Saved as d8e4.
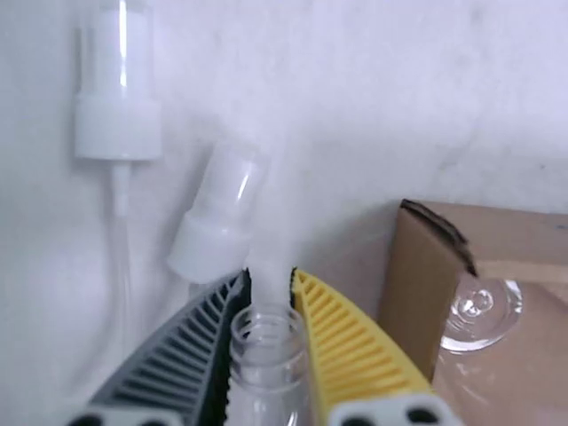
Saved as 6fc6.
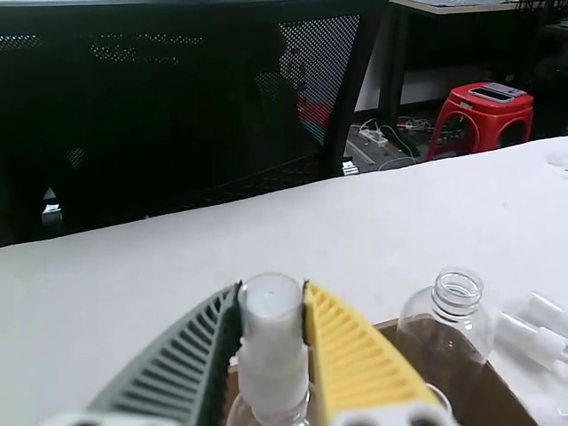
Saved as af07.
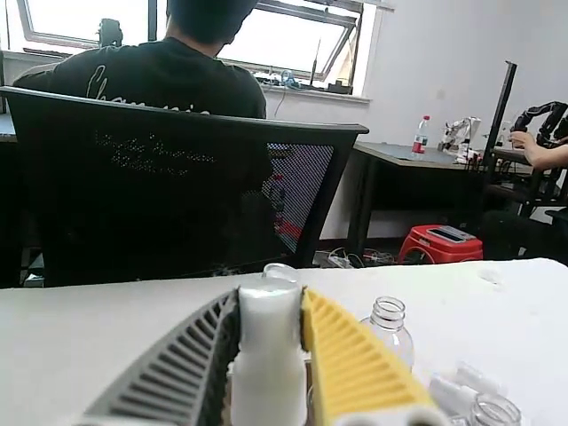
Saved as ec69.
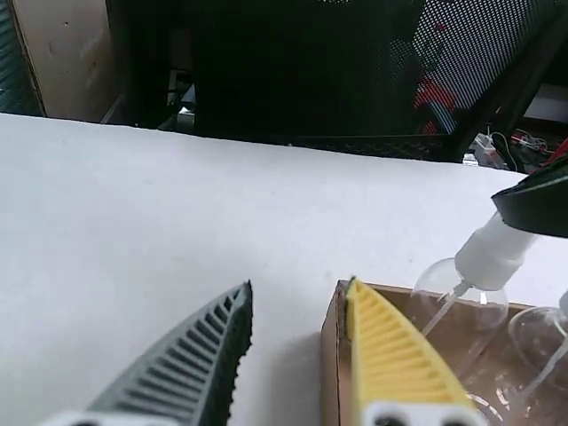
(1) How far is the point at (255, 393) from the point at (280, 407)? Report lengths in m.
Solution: ~0.016 m
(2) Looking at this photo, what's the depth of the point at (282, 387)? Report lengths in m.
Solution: Roughly 0.236 m from the viewpoint.
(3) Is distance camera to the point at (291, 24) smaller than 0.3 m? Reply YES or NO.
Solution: NO
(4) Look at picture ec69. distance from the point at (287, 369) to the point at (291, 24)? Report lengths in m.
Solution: Approximately 0.412 m.
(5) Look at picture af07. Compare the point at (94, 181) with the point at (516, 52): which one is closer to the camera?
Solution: Pretty sure it's the point at (94, 181).
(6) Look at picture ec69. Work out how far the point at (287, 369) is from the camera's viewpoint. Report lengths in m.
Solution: The camera is 0.244 m from the point at (287, 369).
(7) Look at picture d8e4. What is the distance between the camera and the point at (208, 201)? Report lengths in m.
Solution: Looks like 0.133 m.
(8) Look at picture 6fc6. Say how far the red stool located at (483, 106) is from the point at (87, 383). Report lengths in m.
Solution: Best guess: 1.428 m.
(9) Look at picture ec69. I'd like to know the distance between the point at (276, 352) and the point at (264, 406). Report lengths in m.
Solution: It comes to 0.033 m.
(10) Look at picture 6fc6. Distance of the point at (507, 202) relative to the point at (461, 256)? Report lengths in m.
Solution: Estimated: 0.091 m.
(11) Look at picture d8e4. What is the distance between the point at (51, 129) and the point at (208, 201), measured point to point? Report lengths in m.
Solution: About 0.055 m.
